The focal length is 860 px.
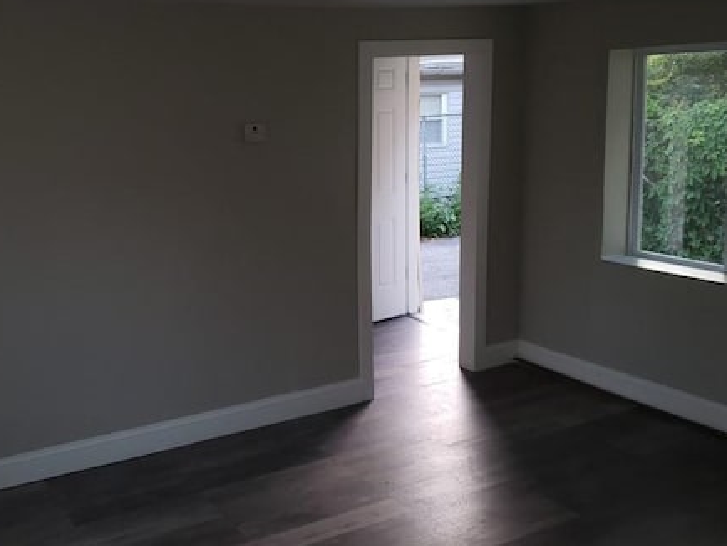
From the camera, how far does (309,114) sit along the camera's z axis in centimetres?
443

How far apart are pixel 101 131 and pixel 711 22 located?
2.95 metres

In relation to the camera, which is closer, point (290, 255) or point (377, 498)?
point (377, 498)

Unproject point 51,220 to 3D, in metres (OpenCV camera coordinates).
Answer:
(-1.40, -0.24, 3.80)

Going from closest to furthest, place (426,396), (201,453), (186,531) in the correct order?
(186,531) → (201,453) → (426,396)

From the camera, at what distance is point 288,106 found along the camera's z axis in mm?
4354

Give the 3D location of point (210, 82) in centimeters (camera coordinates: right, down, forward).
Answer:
(-74, -92, 409)

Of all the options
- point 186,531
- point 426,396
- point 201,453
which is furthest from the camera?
point 426,396

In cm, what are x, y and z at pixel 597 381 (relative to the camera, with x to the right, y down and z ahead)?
(135, 62, 511)

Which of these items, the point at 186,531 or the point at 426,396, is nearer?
the point at 186,531

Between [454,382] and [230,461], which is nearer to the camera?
[230,461]

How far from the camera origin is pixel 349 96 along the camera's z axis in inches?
179

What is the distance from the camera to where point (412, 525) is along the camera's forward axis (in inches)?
142

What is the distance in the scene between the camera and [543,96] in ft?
16.8

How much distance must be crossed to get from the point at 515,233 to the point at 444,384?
1.04 meters

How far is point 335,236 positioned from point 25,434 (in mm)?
1833

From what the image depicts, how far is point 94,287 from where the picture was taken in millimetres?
3977

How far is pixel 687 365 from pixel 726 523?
1.14 meters

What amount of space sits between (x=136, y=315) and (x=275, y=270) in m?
0.77

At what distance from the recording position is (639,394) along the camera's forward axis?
4878 mm

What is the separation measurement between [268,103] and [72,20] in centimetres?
103

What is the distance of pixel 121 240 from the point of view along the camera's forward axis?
4.00 m

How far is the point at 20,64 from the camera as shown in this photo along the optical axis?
11.8 feet
